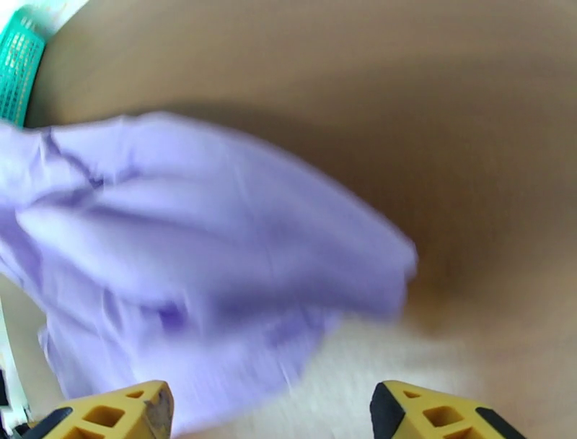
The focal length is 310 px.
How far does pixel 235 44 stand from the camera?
16.2cm

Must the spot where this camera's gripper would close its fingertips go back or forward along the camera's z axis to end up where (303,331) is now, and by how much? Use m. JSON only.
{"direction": "forward", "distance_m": 0.058}

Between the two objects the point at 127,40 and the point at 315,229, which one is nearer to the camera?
the point at 315,229

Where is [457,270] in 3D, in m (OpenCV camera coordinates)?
(0.083, 0.015, 0.123)

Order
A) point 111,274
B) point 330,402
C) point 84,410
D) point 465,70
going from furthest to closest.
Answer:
1. point 111,274
2. point 330,402
3. point 465,70
4. point 84,410

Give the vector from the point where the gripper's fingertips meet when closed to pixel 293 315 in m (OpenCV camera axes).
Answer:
(0.004, -0.011, 0.058)

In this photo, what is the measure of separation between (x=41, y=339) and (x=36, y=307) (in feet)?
0.138

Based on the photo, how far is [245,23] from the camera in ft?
0.522

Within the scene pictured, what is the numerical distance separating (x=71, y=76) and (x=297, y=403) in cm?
38.3

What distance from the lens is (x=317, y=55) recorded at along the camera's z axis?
144 millimetres

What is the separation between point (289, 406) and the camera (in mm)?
156

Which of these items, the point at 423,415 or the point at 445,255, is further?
the point at 445,255

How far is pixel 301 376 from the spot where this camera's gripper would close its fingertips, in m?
0.068

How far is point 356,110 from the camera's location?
5.44 inches

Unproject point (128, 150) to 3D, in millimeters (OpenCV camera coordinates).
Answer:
(-102, -59, 179)

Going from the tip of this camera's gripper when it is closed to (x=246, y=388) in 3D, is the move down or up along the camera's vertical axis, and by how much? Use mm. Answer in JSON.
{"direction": "down", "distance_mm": 36}

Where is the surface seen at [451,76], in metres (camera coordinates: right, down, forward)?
(0.088, -0.083, 0.118)

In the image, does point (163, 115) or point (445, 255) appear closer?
point (445, 255)

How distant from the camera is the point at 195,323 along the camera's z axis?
163 mm

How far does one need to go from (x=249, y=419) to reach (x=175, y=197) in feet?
0.469

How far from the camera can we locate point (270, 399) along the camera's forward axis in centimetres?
16.0

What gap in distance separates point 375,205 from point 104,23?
13.43 inches

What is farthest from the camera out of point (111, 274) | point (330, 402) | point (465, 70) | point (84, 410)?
point (111, 274)

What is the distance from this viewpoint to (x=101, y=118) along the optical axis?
0.693ft

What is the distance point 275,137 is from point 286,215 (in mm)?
43

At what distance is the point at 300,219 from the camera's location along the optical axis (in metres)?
0.142

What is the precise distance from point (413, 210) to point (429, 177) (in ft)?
0.059
